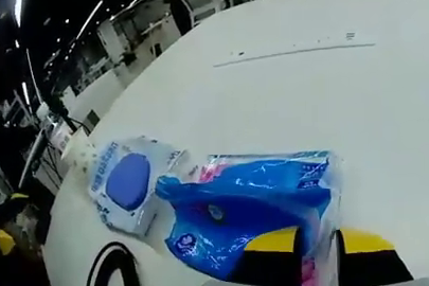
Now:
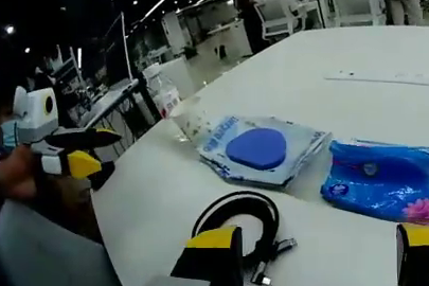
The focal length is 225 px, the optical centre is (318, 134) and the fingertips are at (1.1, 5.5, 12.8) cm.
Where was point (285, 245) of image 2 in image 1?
out of view
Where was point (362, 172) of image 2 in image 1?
[208, 215]
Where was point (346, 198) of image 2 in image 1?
[195, 254]
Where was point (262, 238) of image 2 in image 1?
out of view
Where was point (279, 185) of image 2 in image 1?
[138, 233]
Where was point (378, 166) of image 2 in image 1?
[223, 209]
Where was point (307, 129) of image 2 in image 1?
[167, 148]
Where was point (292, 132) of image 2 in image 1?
[155, 155]
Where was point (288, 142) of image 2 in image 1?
[151, 168]
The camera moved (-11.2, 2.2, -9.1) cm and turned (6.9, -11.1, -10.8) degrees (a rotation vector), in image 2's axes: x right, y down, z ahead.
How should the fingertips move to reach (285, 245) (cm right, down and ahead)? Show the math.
Same point in image 1: out of view, so can't triangulate
Estimated depth ≈ 19.4 cm
Right of the camera ≈ -3.1 cm
Down from the camera ≈ 10.6 cm
From the fingertips = (right, down, depth) - fingertips = (-3.1, 10.6, 19.4) - (1.1, 5.5, 12.8) = (-4.2, 5.1, 6.6) cm
Between the fingers? no
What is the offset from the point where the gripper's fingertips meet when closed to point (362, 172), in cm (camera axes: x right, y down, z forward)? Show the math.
Same point in image 1: (208, 215)
Lens distortion: too large to triangulate
Estimated depth ≈ 23.3 cm
Right of the camera ≈ 4.7 cm
Down from the camera ≈ 4.0 cm
From the fingertips = (right, down, depth) - fingertips = (4.7, 4.0, 23.3) - (1.1, 5.5, 12.8) = (3.6, -1.5, 10.5) cm
Between the fingers? no
